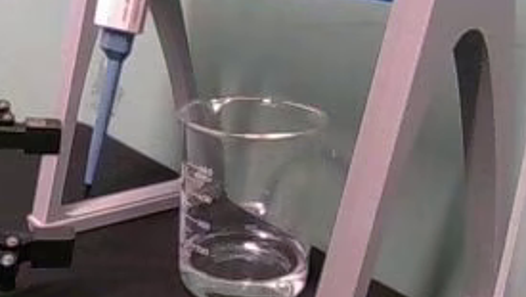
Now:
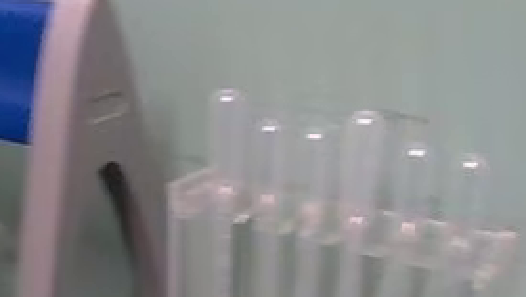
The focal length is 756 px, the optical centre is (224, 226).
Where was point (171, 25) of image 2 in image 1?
out of view
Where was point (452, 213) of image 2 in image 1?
out of view
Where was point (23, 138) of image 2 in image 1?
out of view
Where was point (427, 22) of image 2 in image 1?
out of view
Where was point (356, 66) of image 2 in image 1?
out of view
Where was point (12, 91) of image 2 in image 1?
out of view
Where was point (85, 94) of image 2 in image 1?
out of view
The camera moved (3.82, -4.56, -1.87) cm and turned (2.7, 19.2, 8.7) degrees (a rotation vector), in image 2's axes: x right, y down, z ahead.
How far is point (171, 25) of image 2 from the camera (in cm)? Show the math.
Match in image 1: out of view, so can't triangulate
Depth by eye ≈ 41.9 cm
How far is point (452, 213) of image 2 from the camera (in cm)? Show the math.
Match in image 1: out of view, so can't triangulate
Depth by eye ≈ 35.0 cm
